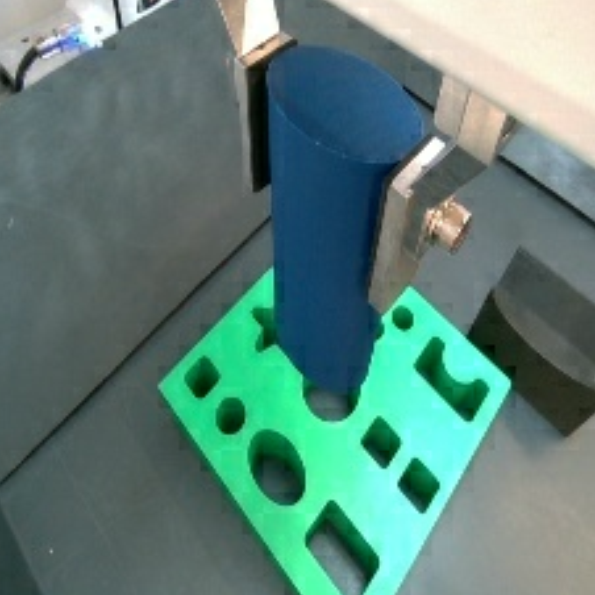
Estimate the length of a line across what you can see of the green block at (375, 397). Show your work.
True size ≈ 22.8 cm
Opposite edges: (251, 522), (448, 325)
Size in pixels = √((448 - 251)² + (522 - 325)²) = 279 px
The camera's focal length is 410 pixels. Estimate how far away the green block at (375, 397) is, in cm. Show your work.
Distance from the camera = focal length × true size / size in pixels = 410 × 22.8 / 279 = 33.5 cm
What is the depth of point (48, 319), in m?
0.384
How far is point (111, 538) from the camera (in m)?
0.359
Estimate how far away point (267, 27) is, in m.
0.146
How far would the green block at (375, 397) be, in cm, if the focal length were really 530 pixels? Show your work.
Distance from the camera = focal length × true size / size in pixels = 530 × 22.8 / 279 = 43.3 cm
